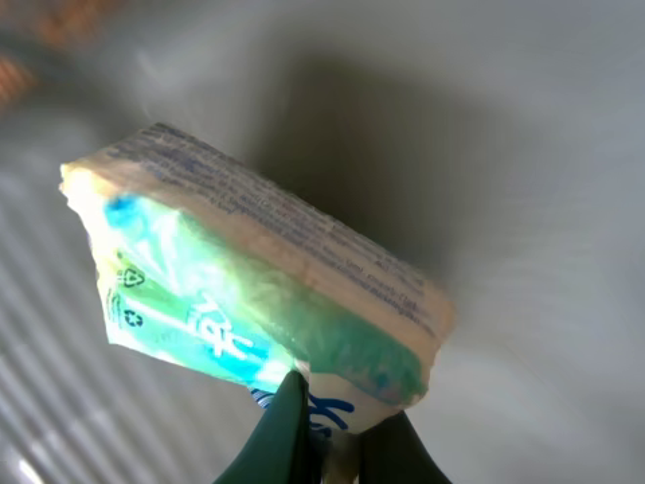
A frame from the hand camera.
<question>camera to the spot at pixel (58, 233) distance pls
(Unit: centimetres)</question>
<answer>15.9 cm.</answer>
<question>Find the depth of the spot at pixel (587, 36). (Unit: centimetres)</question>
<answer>12.1 cm.</answer>
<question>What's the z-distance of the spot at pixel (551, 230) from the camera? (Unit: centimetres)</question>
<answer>13.7 cm.</answer>
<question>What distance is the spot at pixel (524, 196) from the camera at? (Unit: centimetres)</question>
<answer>13.6 cm.</answer>
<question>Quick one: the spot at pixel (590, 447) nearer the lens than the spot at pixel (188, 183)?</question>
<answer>Nope.</answer>
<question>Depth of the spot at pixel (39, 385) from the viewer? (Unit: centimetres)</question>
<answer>17.5 cm.</answer>
